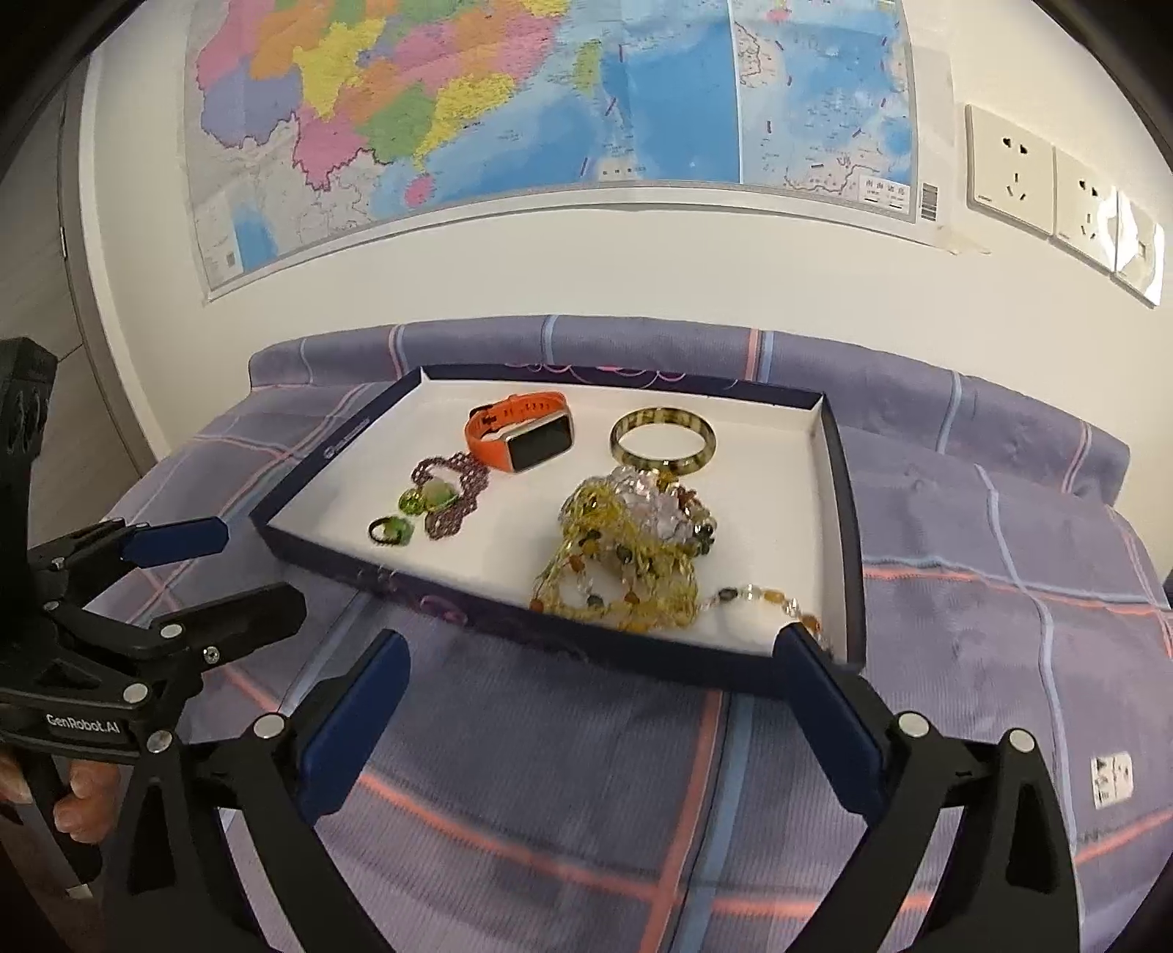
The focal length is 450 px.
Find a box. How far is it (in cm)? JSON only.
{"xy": [776, 487], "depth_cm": 22.6}
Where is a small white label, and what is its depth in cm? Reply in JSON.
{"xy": [885, 193], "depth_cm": 20.6}
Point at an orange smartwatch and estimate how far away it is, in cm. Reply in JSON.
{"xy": [511, 454], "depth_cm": 24.3}
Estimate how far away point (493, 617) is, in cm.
16.0
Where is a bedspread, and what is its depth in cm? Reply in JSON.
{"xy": [535, 802], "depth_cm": 12.3}
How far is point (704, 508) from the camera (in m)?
0.21
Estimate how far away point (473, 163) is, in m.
0.29
